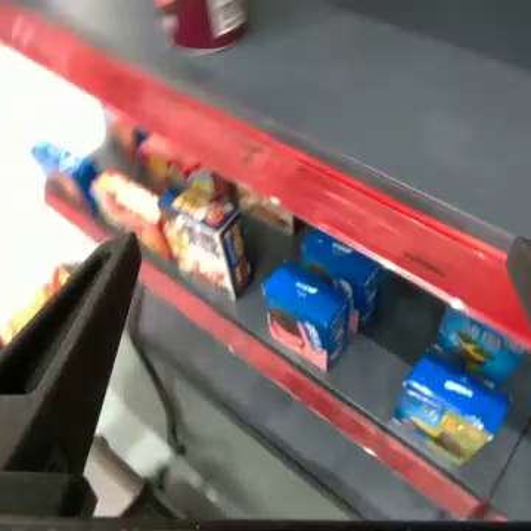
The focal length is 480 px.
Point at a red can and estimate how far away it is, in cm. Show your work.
Location: (204, 22)
Endpoints: (164, 25), (245, 25)
Apparent span = 245 - 164 = 81 px
Physical span ≈ 5.8 cm
Distance = focal length × physical span / apparent span = 480 × 5.8 / 81 = 34.4 cm
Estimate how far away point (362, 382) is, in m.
0.625
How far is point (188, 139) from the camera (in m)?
0.349
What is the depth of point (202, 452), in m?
1.057
